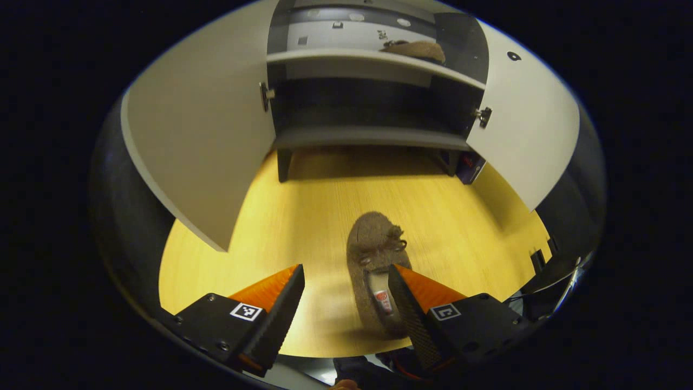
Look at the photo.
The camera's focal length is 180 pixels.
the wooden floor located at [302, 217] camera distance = 353mm
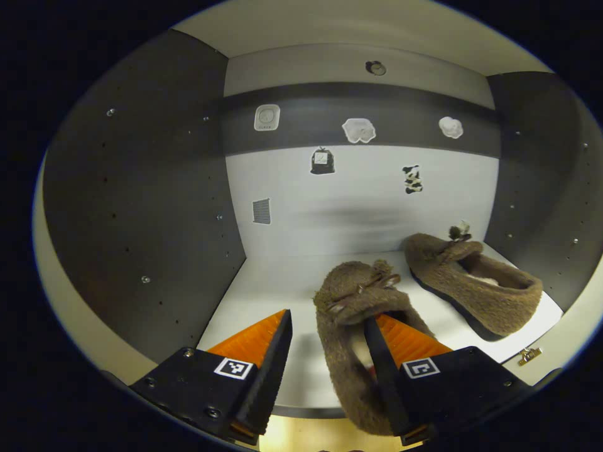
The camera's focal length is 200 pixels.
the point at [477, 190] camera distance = 256mm
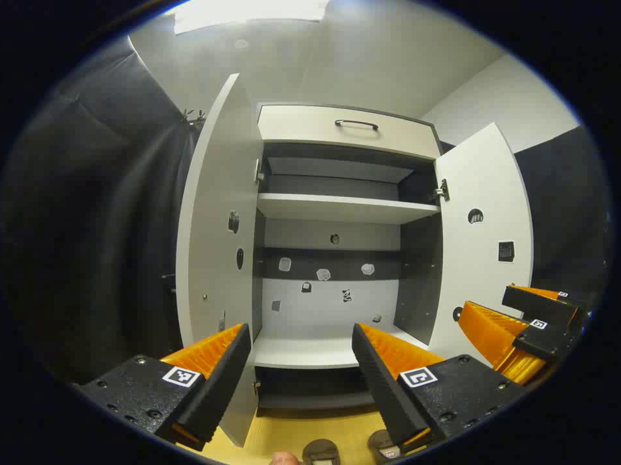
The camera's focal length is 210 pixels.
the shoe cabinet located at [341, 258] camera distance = 695mm
